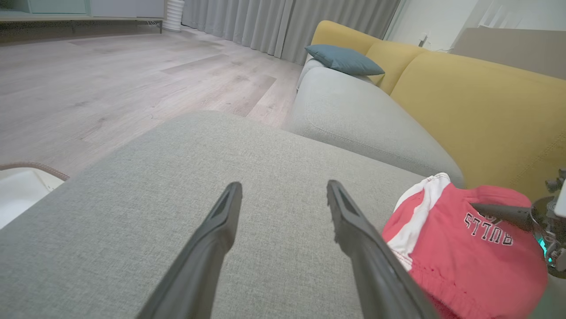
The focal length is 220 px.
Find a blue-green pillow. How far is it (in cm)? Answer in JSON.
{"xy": [341, 59], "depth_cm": 152.2}
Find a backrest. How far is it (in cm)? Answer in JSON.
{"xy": [488, 105], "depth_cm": 70.0}
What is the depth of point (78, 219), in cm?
18.6
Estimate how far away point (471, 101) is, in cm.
77.9
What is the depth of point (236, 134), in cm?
37.1
